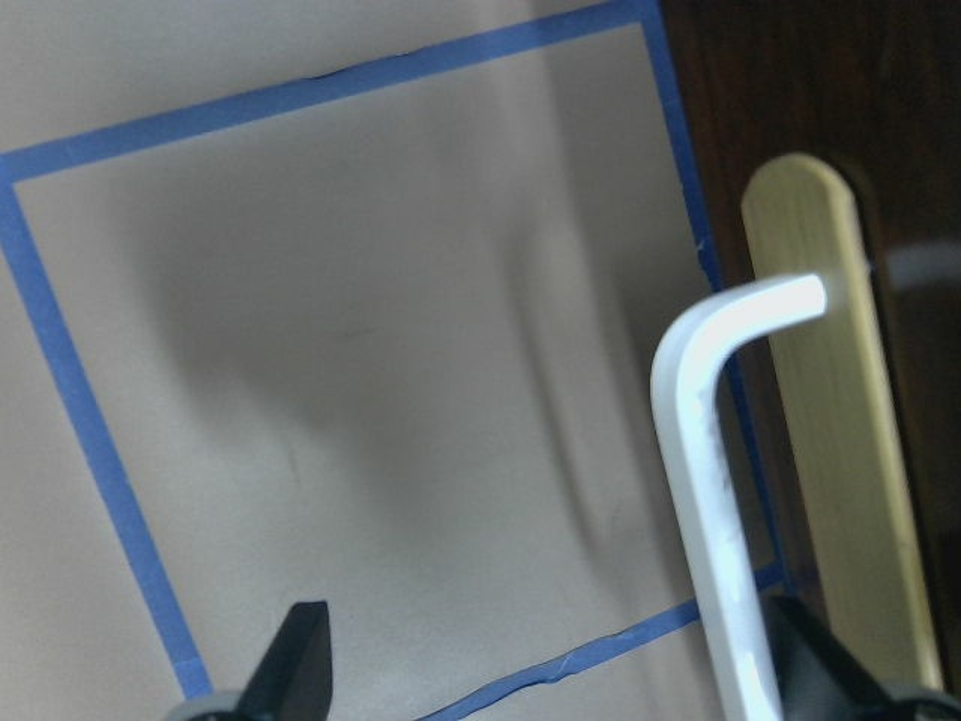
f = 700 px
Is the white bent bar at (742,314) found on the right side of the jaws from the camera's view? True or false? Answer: True
